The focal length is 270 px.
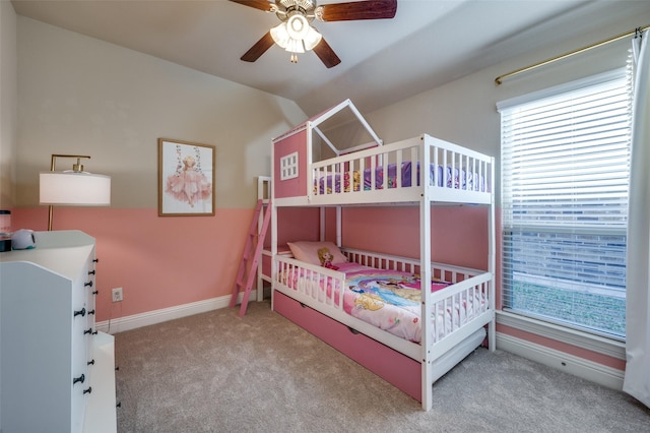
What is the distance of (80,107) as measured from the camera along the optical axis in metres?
2.26

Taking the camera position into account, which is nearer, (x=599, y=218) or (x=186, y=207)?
(x=599, y=218)

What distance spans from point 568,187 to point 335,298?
6.20ft

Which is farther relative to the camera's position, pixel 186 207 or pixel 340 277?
pixel 186 207

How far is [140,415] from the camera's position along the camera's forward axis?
4.80 feet

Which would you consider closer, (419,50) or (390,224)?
(419,50)

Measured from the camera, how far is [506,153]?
221 centimetres

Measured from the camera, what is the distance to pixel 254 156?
129 inches

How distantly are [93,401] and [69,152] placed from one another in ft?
6.89

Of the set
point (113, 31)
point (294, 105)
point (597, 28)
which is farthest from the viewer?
point (294, 105)

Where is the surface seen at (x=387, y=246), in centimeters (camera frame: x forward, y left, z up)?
(307, -72, -35)

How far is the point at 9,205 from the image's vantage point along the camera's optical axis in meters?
1.95

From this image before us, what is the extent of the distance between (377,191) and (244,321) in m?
1.89

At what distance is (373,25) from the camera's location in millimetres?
2148

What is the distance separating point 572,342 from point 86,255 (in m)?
2.96

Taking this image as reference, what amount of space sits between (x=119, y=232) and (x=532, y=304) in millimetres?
3585

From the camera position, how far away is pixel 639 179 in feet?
5.15

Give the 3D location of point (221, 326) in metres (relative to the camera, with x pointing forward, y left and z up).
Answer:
(2.55, 0.99, -1.06)

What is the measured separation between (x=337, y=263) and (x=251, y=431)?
75.6 inches

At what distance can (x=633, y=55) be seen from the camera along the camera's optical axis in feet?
5.27

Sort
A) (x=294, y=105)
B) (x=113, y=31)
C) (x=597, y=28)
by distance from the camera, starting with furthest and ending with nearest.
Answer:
(x=294, y=105)
(x=113, y=31)
(x=597, y=28)

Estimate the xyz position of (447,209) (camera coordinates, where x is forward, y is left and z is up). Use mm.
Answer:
(2551, -1173, 63)

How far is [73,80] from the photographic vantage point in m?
2.23
